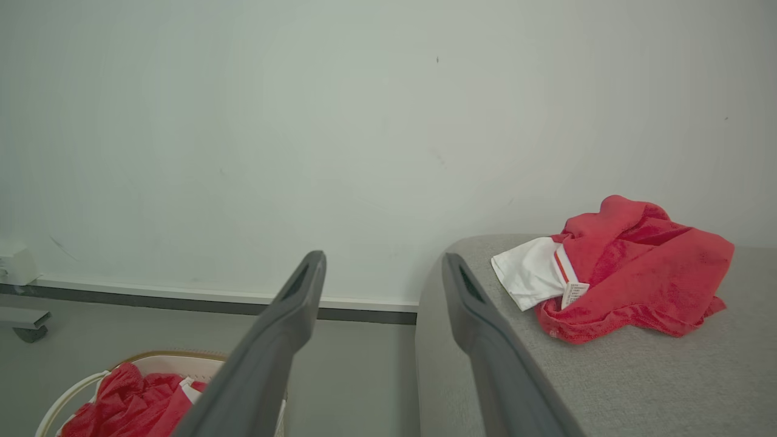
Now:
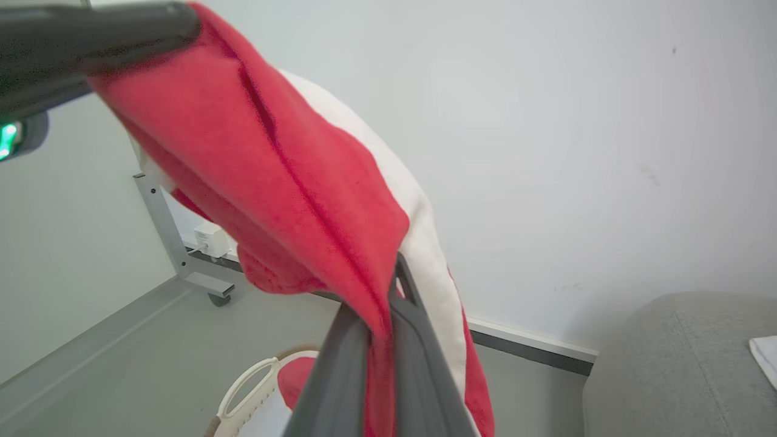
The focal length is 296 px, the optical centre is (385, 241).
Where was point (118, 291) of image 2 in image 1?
out of view
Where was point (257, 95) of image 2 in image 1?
moved
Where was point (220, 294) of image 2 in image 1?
[30, 325]
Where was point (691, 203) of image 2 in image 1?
[464, 176]
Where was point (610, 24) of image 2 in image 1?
[387, 38]
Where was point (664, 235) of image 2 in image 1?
[452, 201]
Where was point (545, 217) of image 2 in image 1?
[368, 196]
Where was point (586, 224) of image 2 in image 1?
[399, 199]
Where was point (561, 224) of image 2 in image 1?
[381, 201]
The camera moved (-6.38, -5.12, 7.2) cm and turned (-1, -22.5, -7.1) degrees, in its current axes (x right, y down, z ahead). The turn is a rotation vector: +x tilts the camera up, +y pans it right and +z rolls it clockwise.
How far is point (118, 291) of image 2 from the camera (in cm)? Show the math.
Match in image 1: out of view, so can't triangulate
Depth by eye ≈ 72.7 cm
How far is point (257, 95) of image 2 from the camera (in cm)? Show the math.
Match in image 1: it moved, so can't triangulate
Depth by eye ≈ 7.2 cm
